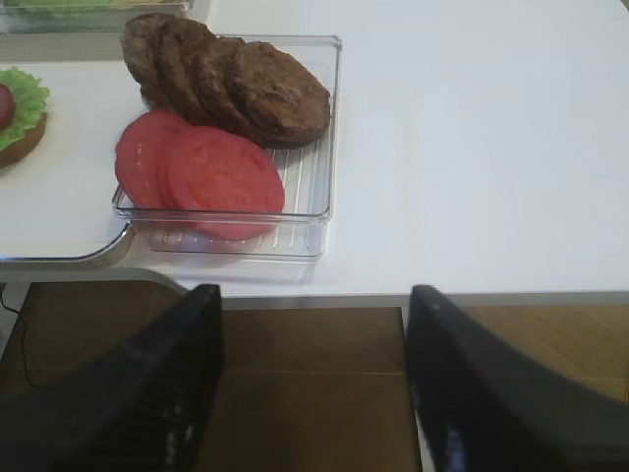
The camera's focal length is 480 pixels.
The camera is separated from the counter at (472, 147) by 383 mm.
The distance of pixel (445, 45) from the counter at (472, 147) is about 140 mm.
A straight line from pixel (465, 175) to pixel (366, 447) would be 822 mm long.
